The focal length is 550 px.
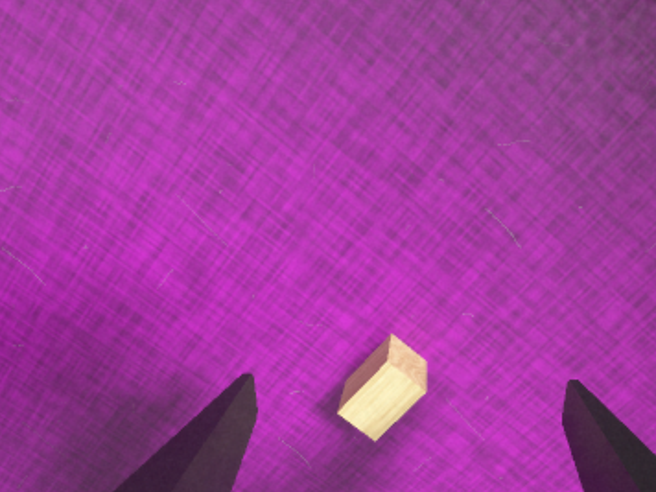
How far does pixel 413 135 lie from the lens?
0.24 metres

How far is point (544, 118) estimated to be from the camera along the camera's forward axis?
0.23 m

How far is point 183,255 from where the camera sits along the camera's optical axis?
0.900ft

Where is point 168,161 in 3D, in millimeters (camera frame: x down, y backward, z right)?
(-37, -263, -70)

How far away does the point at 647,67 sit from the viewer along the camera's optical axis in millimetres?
216

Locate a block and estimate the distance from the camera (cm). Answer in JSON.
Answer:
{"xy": [384, 387], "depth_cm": 24.3}

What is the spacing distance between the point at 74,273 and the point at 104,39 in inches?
4.32

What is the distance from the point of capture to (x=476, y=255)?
0.25m

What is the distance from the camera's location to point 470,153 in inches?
9.34

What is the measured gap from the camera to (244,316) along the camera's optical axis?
278mm

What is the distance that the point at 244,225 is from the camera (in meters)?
0.27

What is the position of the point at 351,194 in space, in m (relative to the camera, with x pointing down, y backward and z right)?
(-0.023, -0.252, 0.011)
